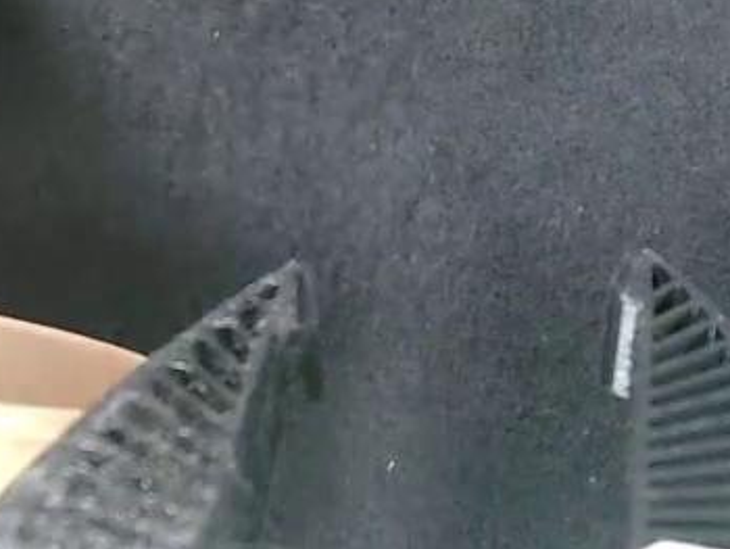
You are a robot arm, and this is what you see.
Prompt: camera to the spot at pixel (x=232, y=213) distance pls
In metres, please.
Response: 0.181m

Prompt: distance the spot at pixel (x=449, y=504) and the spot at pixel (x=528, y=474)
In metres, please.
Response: 0.015m

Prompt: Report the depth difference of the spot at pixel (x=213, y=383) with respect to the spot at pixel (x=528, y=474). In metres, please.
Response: -0.060m

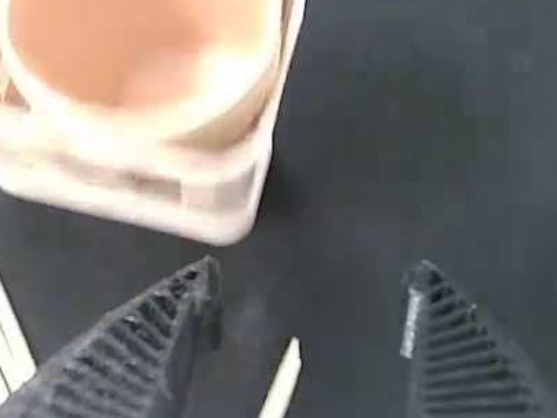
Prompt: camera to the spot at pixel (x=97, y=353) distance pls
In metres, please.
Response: 0.102m

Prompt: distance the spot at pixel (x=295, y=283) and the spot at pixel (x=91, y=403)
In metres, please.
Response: 0.237m

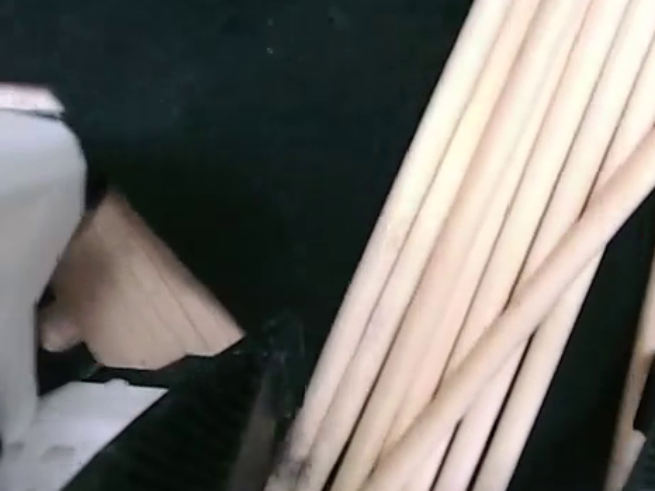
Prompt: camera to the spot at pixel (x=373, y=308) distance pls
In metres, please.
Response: 0.118m

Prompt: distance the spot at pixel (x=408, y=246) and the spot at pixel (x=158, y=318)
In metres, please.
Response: 0.053m

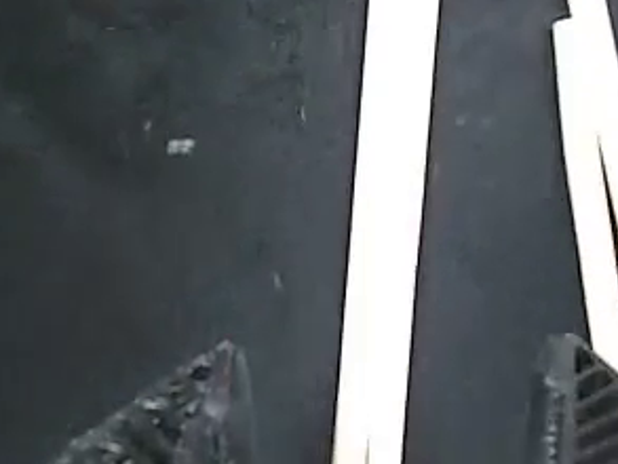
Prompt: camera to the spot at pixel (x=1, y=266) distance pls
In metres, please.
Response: 0.158m

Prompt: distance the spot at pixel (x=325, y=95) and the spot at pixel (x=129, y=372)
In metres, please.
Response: 0.057m

